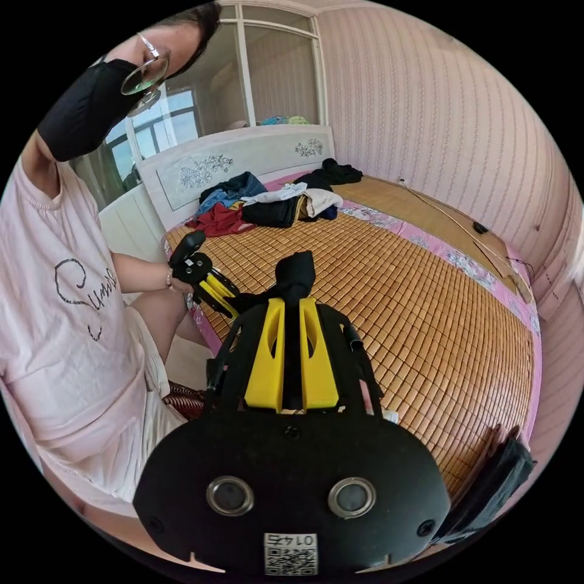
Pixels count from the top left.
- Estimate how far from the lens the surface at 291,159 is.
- ~1260 millimetres
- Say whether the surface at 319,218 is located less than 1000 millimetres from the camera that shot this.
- Yes
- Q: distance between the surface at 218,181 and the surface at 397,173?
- ~1605 millimetres
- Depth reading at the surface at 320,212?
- ~778 millimetres
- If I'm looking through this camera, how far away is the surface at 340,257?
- ~615 millimetres
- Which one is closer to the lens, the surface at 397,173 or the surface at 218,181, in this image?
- The surface at 218,181
